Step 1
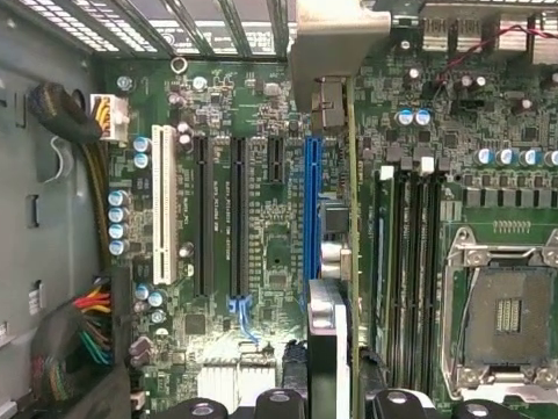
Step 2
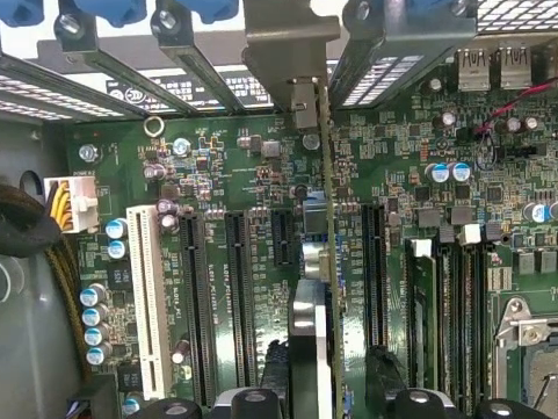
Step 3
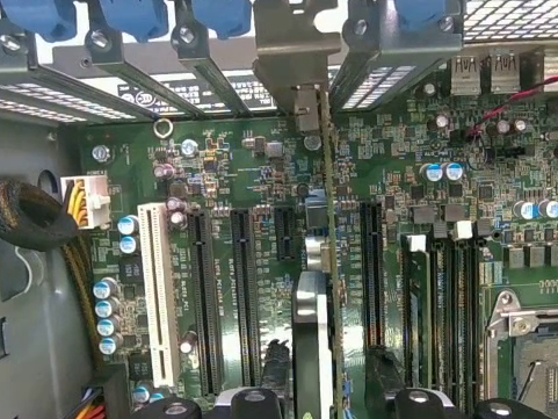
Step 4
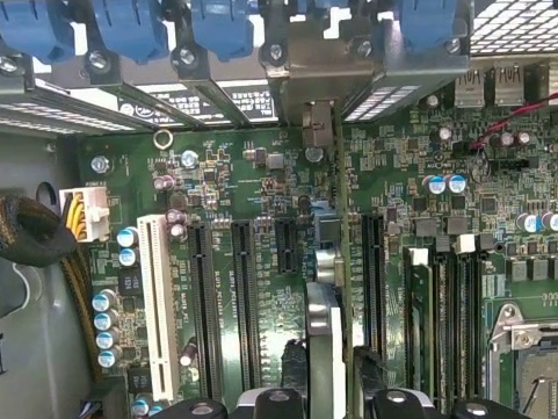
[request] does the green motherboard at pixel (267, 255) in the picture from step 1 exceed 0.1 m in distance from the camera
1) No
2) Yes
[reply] 2) Yes
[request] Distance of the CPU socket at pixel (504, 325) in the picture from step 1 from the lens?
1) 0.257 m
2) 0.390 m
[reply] 1) 0.257 m
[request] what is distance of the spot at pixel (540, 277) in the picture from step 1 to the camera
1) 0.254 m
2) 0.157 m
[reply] 1) 0.254 m
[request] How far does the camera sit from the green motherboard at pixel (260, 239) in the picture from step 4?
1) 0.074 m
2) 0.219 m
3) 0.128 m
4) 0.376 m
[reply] 2) 0.219 m
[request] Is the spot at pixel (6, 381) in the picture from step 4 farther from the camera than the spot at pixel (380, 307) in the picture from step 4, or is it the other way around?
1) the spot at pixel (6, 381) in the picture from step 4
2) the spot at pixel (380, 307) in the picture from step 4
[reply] 2) the spot at pixel (380, 307) in the picture from step 4
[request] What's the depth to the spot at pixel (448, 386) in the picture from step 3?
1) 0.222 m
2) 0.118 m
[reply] 1) 0.222 m
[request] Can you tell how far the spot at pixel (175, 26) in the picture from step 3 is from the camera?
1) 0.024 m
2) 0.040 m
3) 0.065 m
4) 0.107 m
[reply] 4) 0.107 m
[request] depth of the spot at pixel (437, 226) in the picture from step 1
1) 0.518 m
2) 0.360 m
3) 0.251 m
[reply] 3) 0.251 m
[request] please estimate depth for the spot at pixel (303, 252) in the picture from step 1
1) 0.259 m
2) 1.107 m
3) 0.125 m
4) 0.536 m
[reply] 1) 0.259 m
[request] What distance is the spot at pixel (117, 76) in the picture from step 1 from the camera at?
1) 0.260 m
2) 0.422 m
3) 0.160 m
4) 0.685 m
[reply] 1) 0.260 m
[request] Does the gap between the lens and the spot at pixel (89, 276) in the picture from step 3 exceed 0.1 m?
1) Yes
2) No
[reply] 1) Yes
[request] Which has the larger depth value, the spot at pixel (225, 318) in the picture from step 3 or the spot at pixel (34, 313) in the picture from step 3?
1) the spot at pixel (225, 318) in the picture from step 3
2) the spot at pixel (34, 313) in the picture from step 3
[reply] 1) the spot at pixel (225, 318) in the picture from step 3
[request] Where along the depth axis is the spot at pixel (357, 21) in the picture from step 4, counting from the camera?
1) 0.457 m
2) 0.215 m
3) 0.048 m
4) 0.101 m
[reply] 4) 0.101 m
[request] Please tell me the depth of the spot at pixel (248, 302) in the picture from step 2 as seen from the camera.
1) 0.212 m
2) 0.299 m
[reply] 1) 0.212 m
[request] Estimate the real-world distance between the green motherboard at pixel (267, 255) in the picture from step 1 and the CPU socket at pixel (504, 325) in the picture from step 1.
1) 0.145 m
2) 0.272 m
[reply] 1) 0.145 m
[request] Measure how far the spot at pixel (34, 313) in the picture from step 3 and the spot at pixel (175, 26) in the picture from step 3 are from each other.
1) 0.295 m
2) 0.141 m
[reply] 2) 0.141 m
